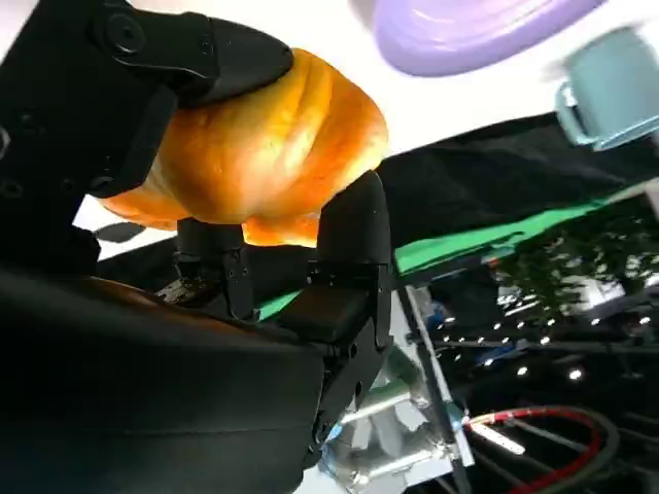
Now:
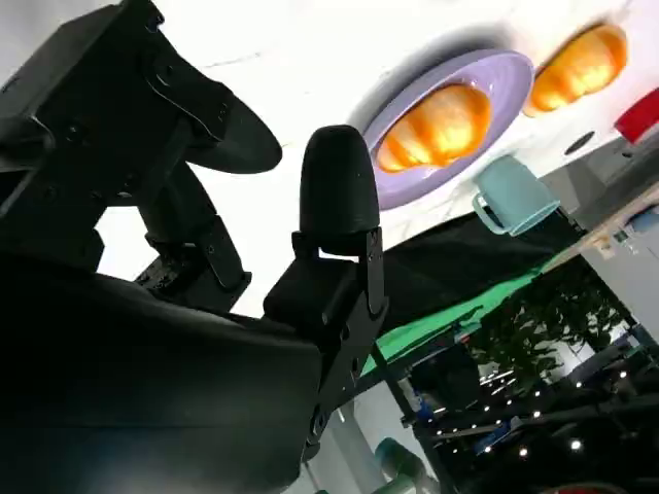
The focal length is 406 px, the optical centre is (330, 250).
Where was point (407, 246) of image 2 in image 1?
[448, 147]
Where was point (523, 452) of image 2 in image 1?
[522, 371]
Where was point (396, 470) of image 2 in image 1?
[395, 375]
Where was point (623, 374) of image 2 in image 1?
[645, 319]
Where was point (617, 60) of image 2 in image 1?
out of view
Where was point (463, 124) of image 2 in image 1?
out of view
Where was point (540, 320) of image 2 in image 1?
[576, 254]
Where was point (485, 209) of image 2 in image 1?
[570, 109]
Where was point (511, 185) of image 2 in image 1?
[619, 76]
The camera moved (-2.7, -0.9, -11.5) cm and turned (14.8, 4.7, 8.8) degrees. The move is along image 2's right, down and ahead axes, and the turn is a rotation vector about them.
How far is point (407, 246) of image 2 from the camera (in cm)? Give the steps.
Match in image 1: (448, 147)
Lens distortion: small
With the camera's turn undone = (448, 147) rotated by (-14.8, -4.7, -8.8) degrees = (401, 241)
Parallax in x = 401 − 407 = -6 px, too small to triangulate
Depth ≈ 107.9 cm
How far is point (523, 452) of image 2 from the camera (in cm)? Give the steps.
Match in image 1: (522, 371)
Lens distortion: small
With the camera's turn undone = (522, 371) rotated by (-14.8, -4.7, -8.8) degrees = (526, 457)
Parallax in y = 457 − 452 = 5 px, too small to triangulate
Depth ≈ 472.8 cm
